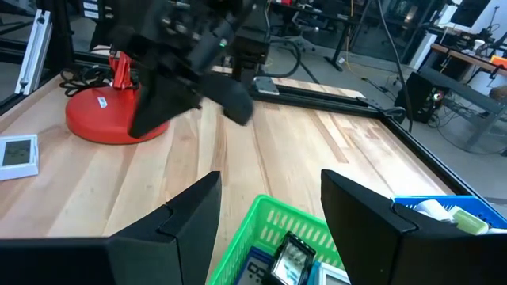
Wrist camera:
The green tray at (272, 218) is located 16.8 centimeters from the end effector's fingertips.
Measured from the fingertips, the small screen-like rectangle at (17, 154) is 33.1 centimeters away.
Distance from the fingertips to the blue tray at (469, 203): 37.4 centimeters.
